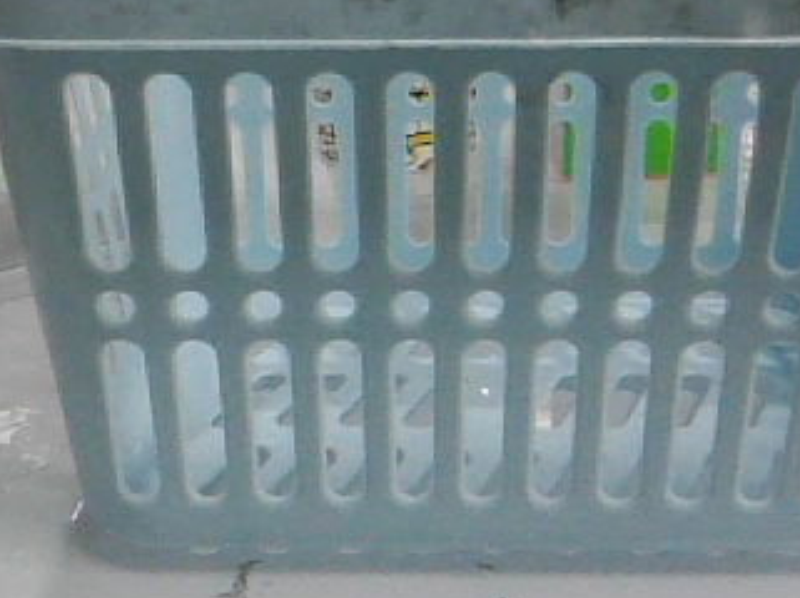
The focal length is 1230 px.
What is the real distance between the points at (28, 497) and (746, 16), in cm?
26.8
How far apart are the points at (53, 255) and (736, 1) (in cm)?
17.8
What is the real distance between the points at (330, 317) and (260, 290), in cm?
1.9
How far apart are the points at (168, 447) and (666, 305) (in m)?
0.140
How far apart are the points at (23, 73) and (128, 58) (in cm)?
2.7
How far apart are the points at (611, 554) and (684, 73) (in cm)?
15.4
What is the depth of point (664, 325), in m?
0.315
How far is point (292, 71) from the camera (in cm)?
28.6
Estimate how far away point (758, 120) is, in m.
0.289
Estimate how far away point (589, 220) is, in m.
0.301
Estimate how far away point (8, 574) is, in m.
0.358
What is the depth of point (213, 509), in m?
0.345
